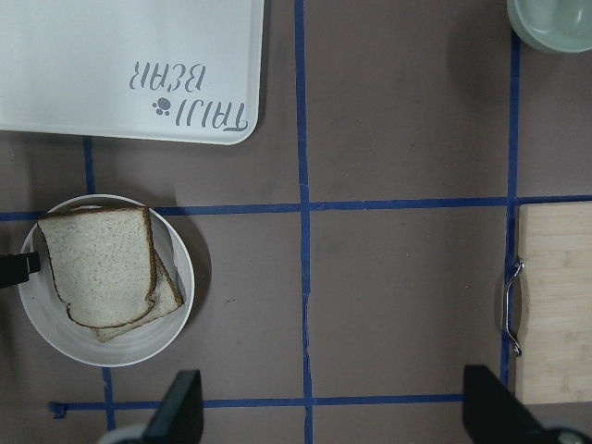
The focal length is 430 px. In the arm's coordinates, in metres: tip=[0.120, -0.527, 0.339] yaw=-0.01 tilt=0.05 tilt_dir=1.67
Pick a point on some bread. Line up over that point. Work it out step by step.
Bread: pixel (99, 247)
Spot straight below the gripper: (310, 252)
Error right in the image ≈ -0.226 m
Error up in the image ≈ 0.017 m
Image right, in the arm's axes = (cos(yaw), sin(yaw)) = (cos(-0.01), sin(-0.01)) = (1.000, -0.010)
Image up, in the arm's axes = (-sin(yaw), cos(yaw)) = (0.010, 1.000)
Move = error right × image right + error up × image up = -0.226 × (1.000, -0.010) + 0.017 × (0.010, 1.000) = (-0.226, 0.019) m
Target = tip + move = (0.120, -0.527) + (-0.226, 0.019) = (-0.106, -0.508) m
Length of the move = √((-0.226)² + 0.019²) = 0.227 m
Lined up before moving (within 0.02 m)? 0.227 ≥ 0.02, so no
